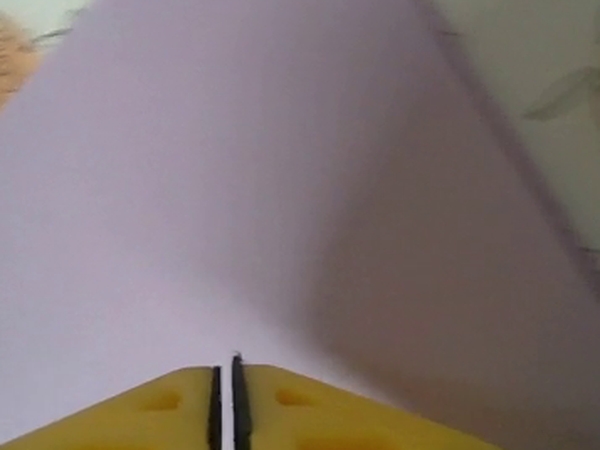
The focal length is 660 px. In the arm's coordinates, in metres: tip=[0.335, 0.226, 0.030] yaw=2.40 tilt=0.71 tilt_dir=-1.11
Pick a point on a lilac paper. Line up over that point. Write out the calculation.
Lilac paper: at (254, 162)
Going straight down, the gripper lands at: (294, 346)
Error right in the picture ≈ -0.007 m
Error up in the picture ≈ 0.030 m
Picture right, in the arm's axes = (cos(yaw), sin(yaw)) = (cos(2.40), sin(2.40)) = (-0.737, 0.675)
Picture up, in the arm's axes = (-sin(yaw), cos(yaw)) = (-0.675, -0.737)
Move = error right × picture right + error up × picture up = -0.007 × (-0.737, 0.675) + 0.030 × (-0.675, -0.737) = (-0.015, -0.027) m
Target = tip + move = (0.335, 0.226) + (-0.015, -0.027) = (0.320, 0.199) m
Distance to move = √((-0.015)² + (-0.027)²) = 0.031 m
Lined up to begin with (within 0.02 m)? 0.031 ≥ 0.02, so no
